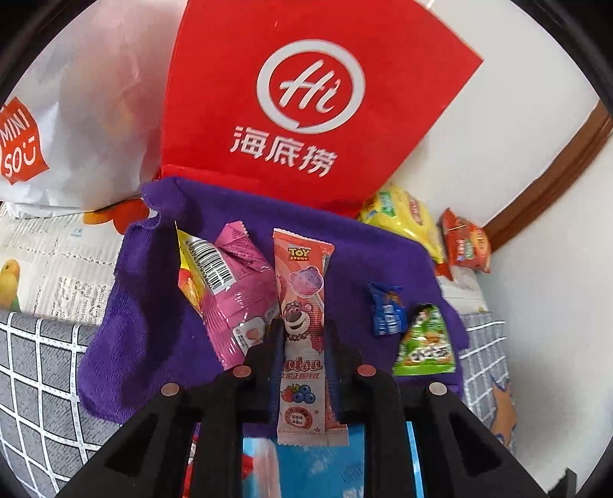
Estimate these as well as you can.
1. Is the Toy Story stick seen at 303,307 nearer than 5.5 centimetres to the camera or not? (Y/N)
N
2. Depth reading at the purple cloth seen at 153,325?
13.1 centimetres
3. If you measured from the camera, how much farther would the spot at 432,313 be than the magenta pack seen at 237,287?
7.4 centimetres
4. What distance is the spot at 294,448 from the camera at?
10.3 centimetres
